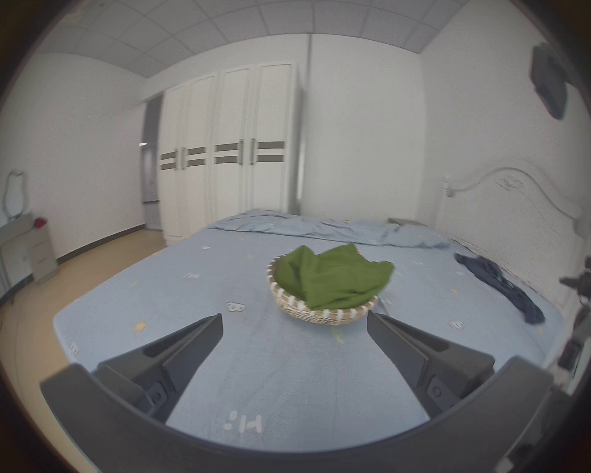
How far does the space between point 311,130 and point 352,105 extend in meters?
0.591

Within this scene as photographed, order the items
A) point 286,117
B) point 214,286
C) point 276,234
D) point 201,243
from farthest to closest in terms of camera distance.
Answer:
point 286,117 → point 276,234 → point 201,243 → point 214,286

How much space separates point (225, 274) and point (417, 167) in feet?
7.619

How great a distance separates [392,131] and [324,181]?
41.84 inches

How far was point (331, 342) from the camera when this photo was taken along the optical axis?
0.283 metres

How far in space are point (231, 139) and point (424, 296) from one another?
5.743 feet

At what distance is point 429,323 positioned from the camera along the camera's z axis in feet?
1.006

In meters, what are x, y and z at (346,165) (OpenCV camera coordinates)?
(0.598, -0.841, 1.724)

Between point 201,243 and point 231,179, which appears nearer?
point 201,243

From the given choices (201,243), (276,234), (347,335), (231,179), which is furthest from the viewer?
(231,179)

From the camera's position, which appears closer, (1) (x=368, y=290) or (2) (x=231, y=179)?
(1) (x=368, y=290)

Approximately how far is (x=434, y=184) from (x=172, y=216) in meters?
3.053

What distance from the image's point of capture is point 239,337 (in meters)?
0.280

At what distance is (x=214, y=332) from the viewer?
7.8 cm

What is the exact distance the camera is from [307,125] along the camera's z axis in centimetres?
162.4

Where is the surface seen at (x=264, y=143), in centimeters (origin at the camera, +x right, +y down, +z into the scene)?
(-27.1, -83.2, 129.0)

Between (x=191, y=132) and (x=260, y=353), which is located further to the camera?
(x=191, y=132)

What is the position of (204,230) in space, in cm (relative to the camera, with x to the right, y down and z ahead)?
(-59.8, -4.6, 96.3)

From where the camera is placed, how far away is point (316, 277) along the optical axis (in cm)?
28.9

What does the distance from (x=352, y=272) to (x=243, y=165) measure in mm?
1410

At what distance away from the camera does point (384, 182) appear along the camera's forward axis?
1.725m

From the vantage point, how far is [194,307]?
0.338 metres

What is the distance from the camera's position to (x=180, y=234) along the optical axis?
1.673m
